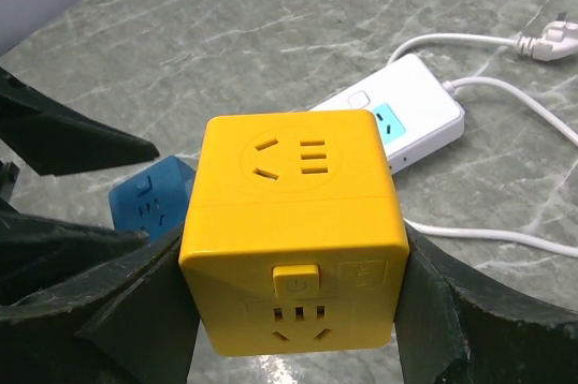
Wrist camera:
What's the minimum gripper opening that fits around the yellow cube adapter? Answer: 0.057 metres.
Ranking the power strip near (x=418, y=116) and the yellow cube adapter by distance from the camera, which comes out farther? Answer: The power strip.
